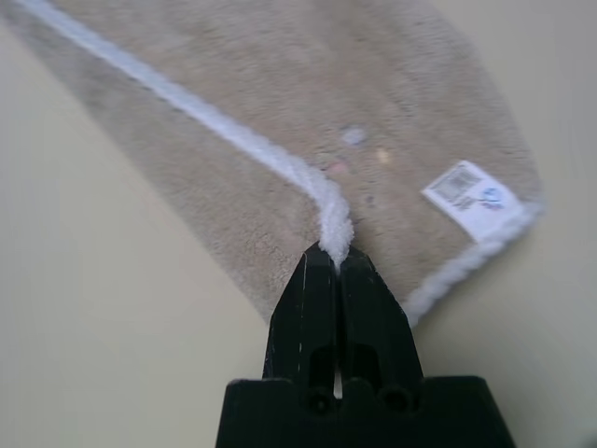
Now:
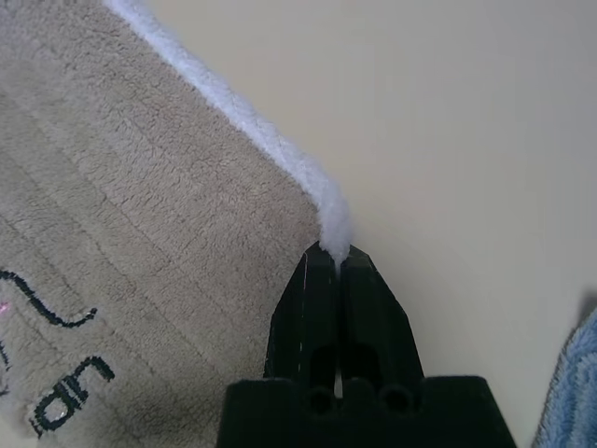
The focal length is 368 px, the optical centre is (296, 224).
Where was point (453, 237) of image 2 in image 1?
[573, 235]
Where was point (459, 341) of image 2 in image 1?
[561, 322]
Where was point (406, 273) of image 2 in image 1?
[518, 253]
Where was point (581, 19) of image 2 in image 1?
out of view
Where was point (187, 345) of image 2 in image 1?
hidden
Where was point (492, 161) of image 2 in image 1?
out of view
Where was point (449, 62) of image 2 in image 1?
out of view
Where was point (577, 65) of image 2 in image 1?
out of view
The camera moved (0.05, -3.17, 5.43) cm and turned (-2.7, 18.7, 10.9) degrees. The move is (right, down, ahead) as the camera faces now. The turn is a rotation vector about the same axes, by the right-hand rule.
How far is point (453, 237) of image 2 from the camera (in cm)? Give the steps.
Same point in image 1: (573, 235)
Lens distortion: small
Corrected for the turn = (573, 235) rotated by (2.7, -18.7, -10.9) degrees = (415, 183)
Shift in y = 183 - 237 = -54 px
Pixels from centre = 183 - 224 = -41 px
Depth = (focal length * move down - pixels from centre * move ahead) / shift = (368 * (-3.17) - (-41) * 5.43) / (-54) = (-1166.56 - (-222.63)) / (-54) = -943.93 / (-54) = 17.5 cm
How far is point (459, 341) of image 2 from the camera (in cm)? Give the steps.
Same point in image 1: (561, 322)
Lens distortion: small
Corrected for the turn = (561, 322) rotated by (2.7, -18.7, -10.9) degrees = (417, 257)
Shift in y = 257 - 341 = -84 px
Pixels from centre = 257 - 224 = 33 px
Depth = (focal length * move down - pixels from centre * move ahead) / shift = (368 * (-3.17) - 33 * 5.43) / (-84) = (-1166.56 - 179.19) / (-84) = -1345.75 / (-84) = 16.0 cm
